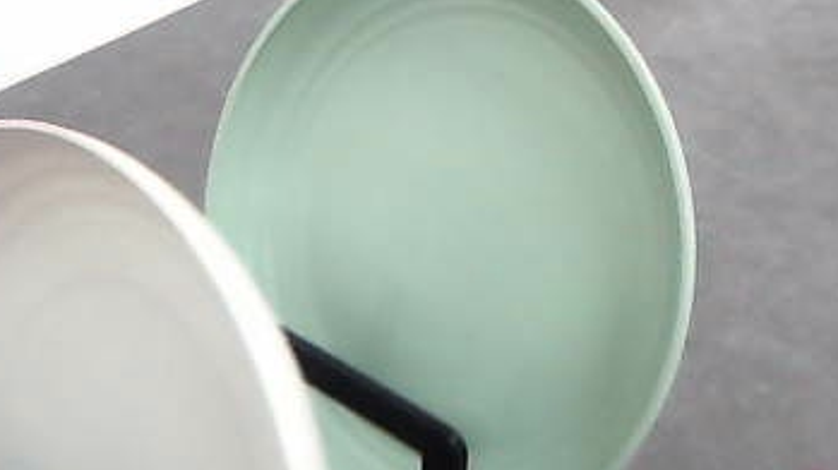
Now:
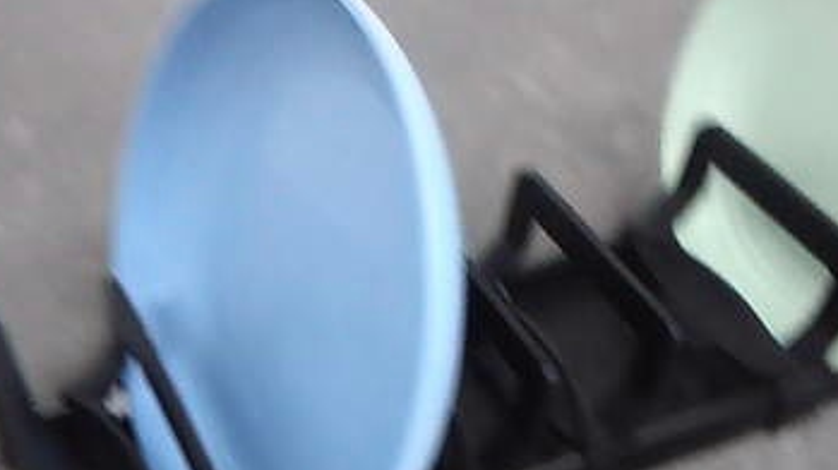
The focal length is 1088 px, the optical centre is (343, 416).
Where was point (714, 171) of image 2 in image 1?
hidden
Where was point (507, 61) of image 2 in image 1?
hidden
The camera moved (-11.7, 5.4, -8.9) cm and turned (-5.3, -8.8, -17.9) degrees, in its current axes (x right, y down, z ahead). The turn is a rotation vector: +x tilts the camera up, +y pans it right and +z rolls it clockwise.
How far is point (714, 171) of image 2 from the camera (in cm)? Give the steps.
Match in image 1: hidden, so can't triangulate
Depth by eye: about 49.4 cm
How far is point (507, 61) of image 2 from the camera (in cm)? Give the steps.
Match in image 1: hidden, so can't triangulate
Depth by eye: about 64.8 cm
